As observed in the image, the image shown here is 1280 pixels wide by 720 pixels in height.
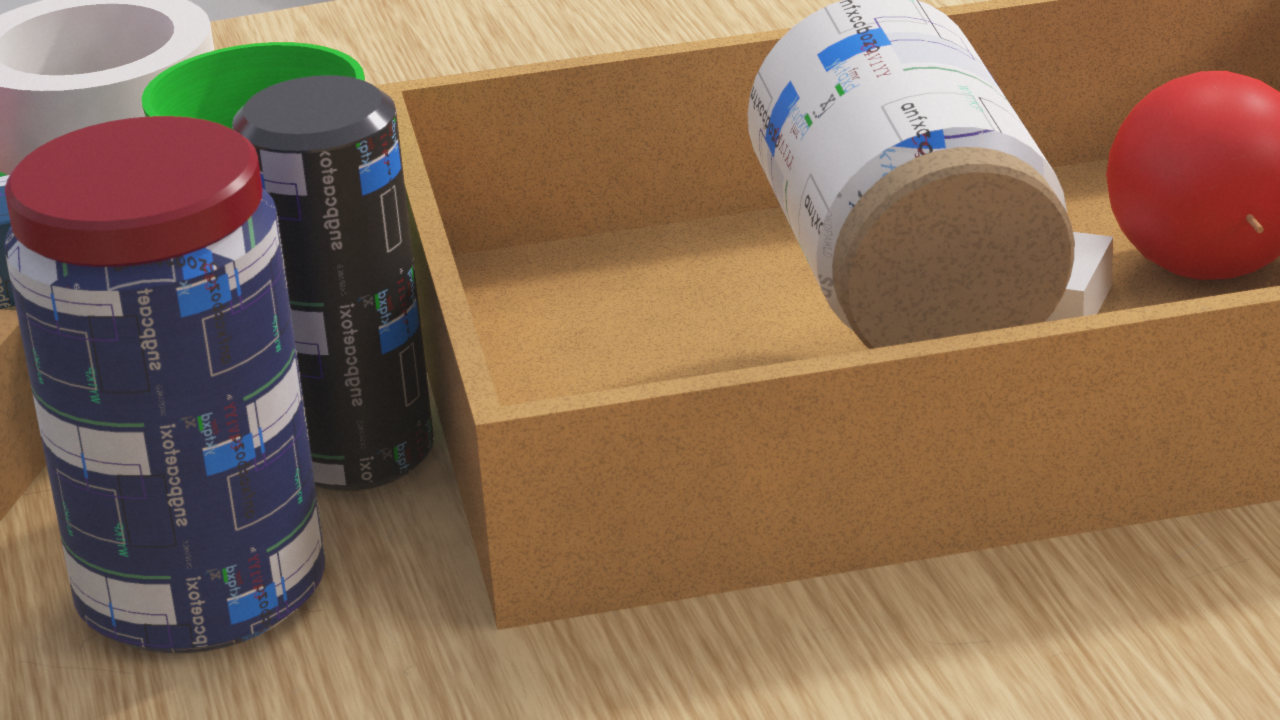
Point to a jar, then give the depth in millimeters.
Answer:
[165,381], 830 millimeters

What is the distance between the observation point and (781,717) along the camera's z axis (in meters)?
0.837

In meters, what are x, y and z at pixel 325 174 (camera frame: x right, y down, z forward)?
(-0.100, -0.059, 0.899)

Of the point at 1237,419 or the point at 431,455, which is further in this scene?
the point at 431,455

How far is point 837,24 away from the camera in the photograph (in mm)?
963

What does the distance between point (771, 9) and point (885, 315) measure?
42.2 cm

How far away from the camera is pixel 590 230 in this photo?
3.637ft

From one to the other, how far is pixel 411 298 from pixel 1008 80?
0.294m

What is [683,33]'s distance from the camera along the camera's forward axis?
4.215 feet

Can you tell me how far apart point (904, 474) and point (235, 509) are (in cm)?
20.8

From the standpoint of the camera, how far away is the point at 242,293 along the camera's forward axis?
0.832 m

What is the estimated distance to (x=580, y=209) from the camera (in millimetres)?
1103

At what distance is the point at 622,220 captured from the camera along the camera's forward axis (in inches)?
43.67

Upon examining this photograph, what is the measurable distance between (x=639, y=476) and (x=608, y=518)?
17mm

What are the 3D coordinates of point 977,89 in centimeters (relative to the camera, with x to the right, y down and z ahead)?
(11.1, -8.9, 92.8)

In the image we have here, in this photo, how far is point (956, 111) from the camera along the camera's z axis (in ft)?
2.974

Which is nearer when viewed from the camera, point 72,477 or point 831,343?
point 72,477

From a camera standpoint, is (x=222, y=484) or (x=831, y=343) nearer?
(x=222, y=484)
